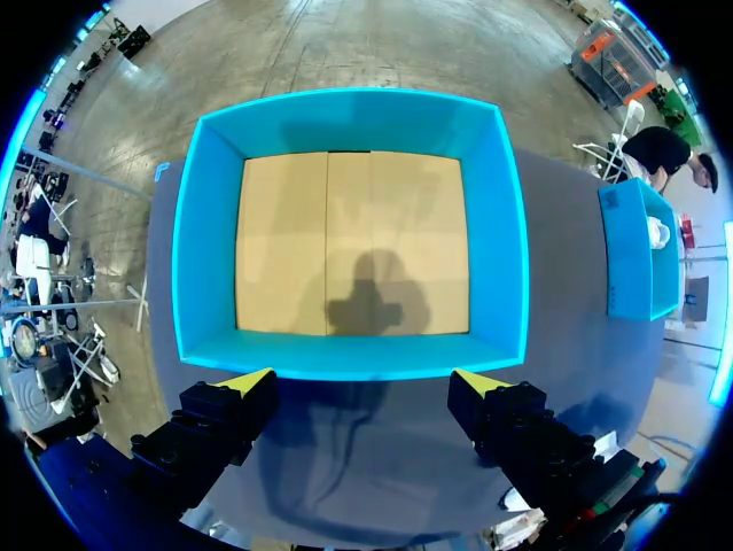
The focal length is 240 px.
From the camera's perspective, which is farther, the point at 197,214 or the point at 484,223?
the point at 484,223

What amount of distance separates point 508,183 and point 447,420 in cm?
36.7

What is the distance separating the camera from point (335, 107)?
235 mm

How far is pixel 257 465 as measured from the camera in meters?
0.332

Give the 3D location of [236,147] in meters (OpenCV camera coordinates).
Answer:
(-0.197, -0.197, 0.295)

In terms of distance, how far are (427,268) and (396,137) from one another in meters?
0.193

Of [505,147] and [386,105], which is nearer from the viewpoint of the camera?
[505,147]

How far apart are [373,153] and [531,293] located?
0.350 meters

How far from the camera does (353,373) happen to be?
202mm

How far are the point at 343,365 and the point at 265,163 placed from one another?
12.76 inches

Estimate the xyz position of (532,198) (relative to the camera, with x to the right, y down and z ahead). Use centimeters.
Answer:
(30.4, -14.3, 35.1)

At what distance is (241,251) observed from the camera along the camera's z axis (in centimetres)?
33.7

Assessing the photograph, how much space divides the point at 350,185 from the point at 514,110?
1.653m

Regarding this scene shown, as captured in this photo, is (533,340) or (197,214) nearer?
(197,214)

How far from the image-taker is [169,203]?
0.339 m

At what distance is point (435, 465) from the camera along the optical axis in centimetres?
33.8

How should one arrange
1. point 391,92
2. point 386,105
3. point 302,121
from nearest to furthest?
point 391,92, point 386,105, point 302,121

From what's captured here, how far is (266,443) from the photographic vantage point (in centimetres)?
33.5

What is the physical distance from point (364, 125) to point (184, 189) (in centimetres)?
23.6

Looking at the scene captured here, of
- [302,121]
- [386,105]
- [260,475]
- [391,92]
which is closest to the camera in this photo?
[391,92]

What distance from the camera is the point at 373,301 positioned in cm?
33.9

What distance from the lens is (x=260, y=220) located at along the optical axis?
338mm

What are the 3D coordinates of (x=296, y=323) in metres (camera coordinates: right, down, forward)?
(-0.101, 0.069, 0.336)
